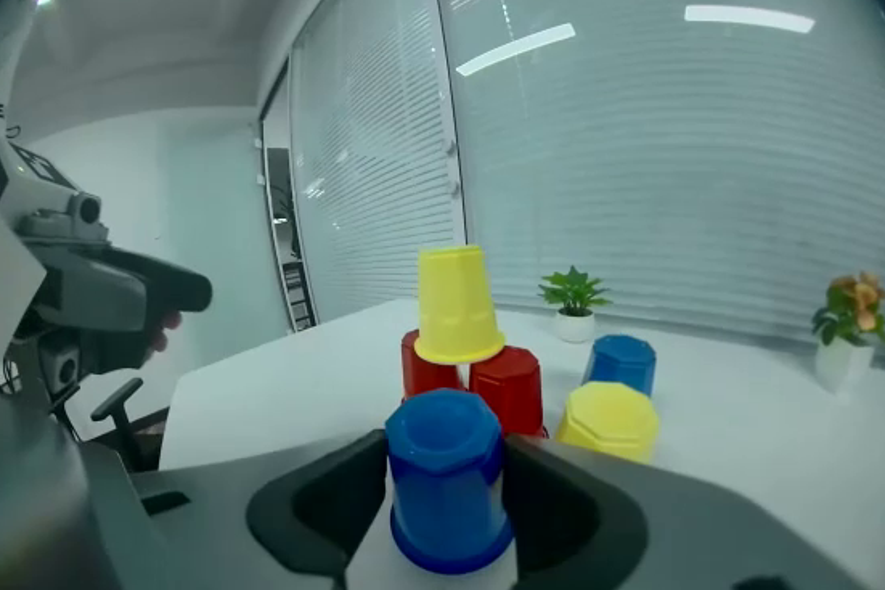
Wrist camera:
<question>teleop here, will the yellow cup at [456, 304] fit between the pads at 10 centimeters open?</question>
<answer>yes</answer>
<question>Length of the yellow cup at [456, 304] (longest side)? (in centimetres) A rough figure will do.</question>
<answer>~8 centimeters</answer>
